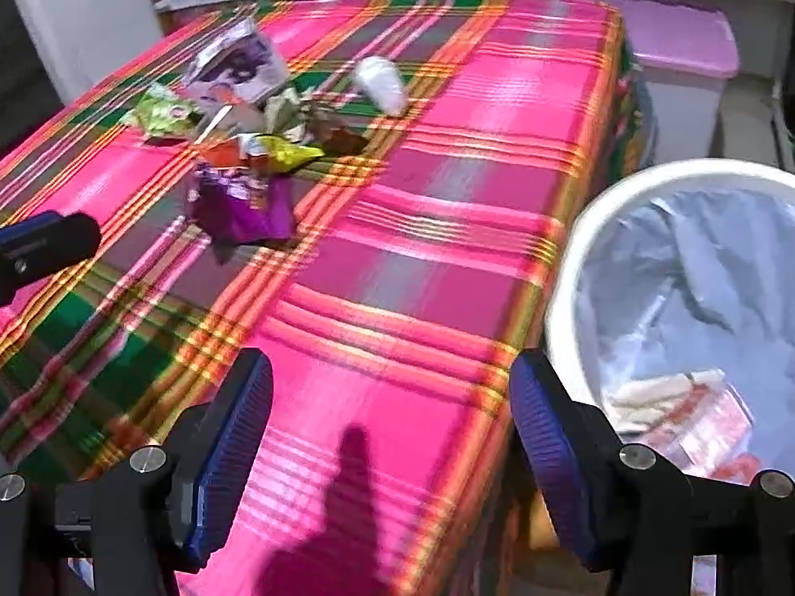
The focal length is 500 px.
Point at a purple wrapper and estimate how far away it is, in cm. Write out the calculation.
Pixel: (237, 207)
Opposite edges: (188, 198), (293, 217)
Apparent size = √((293 − 188)² + (217 − 198)²) = 107 px
Physical size ≈ 5.5 cm
Depth = focal length × physical size / apparent size = 500 × 5.5 / 107 = 25.7 cm
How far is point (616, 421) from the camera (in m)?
0.289
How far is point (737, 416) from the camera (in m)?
0.232
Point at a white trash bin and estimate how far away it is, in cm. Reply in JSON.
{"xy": [746, 266], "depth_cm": 28.2}
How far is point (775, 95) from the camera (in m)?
0.994
